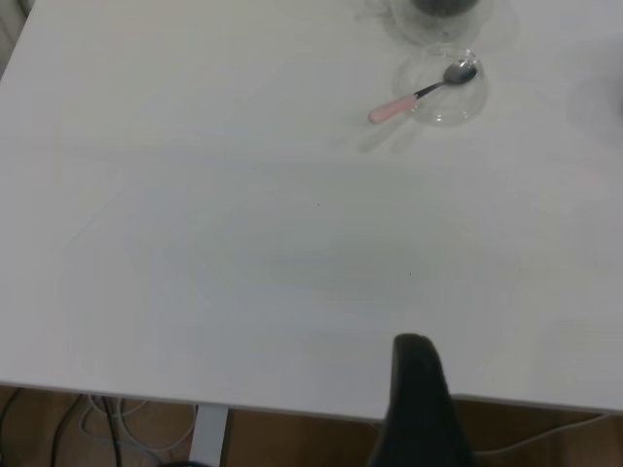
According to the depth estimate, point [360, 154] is 548 millimeters from the camera.
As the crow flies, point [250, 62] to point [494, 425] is 946 millimeters.
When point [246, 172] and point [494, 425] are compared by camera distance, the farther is point [494, 425].
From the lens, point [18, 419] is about 1290 millimeters away.
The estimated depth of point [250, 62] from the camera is 595 millimeters.
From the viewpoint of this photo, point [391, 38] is 604 millimeters away.
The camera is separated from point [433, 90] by 574 millimeters.
